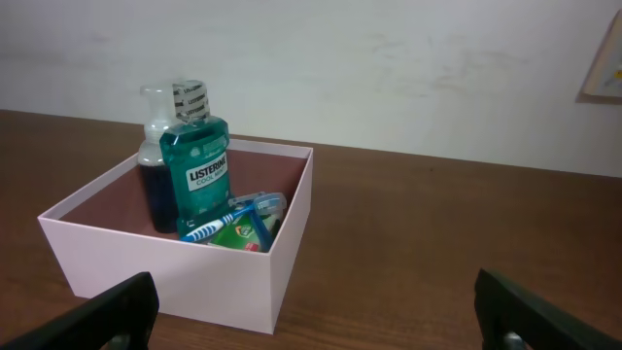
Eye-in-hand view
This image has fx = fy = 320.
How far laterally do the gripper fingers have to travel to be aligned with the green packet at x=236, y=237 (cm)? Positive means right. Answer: -7.9
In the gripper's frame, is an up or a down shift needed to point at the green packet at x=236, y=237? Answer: down
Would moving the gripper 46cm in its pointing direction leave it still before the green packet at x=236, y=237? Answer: no
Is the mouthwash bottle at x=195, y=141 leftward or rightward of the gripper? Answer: left
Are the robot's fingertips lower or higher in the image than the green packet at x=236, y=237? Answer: lower
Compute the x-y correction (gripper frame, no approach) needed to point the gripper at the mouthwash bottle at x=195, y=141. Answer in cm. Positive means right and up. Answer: (-11.3, -2.9)
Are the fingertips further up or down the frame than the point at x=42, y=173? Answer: down
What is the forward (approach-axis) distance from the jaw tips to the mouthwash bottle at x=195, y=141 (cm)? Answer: 22.4
